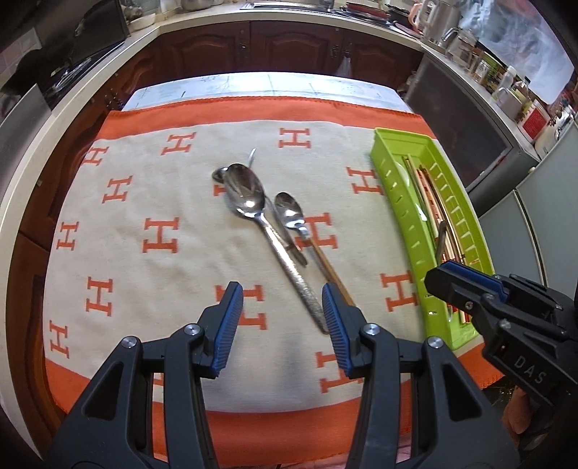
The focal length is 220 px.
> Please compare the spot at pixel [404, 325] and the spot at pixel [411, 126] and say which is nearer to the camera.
The spot at pixel [404, 325] is closer.
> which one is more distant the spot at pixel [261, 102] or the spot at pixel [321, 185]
Farther: the spot at pixel [261, 102]
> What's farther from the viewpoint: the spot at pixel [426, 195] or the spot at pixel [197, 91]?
Probably the spot at pixel [197, 91].
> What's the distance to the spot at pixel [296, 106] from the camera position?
13.1 inches.
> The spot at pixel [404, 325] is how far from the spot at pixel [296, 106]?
It's about 13.8 inches.
